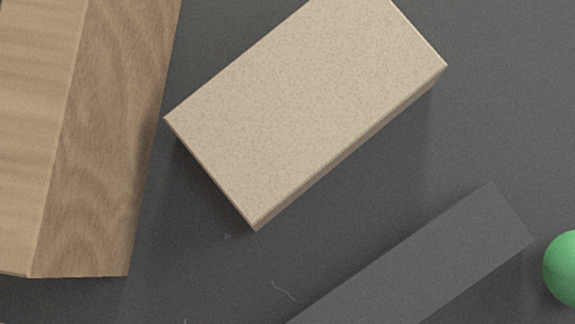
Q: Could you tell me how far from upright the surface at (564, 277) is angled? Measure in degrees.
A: 41°
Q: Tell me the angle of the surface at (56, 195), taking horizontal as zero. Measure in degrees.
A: 90°
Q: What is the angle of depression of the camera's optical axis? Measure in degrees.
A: 82°
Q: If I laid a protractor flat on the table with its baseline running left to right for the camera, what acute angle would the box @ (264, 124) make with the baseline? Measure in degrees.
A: 40°
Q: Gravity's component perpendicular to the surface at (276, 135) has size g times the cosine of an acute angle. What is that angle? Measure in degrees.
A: 0°
